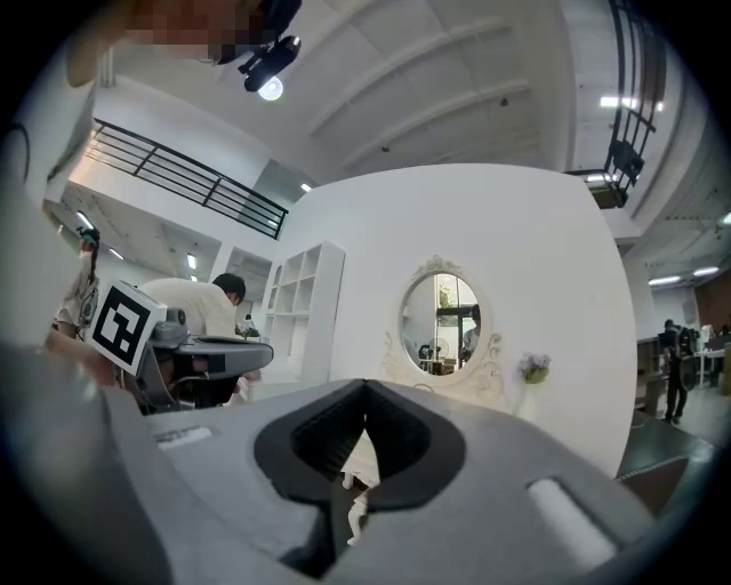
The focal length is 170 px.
**how far is it the spot at [327, 235] to the spot at [380, 185]
I need it in m. Reply in plain English.**
My estimate is 0.82 meters.

**Would you say the spot at [327, 235] lies more than 0.9 meters from where the camera is? Return a boolean.**
True

**Of the spot at [319, 139] and the spot at [229, 239], which sits deeper in the scene? Reply in plain English.**
That's the spot at [319, 139].

**Where along the depth axis is the spot at [380, 185], counting from the camera, in m? Reply in plain English.**
1.61 meters, roughly.

**Where along the depth axis is the spot at [352, 258], counting from the camera, in m? Reply in plain English.**
The spot at [352, 258] sits about 1.52 meters away.

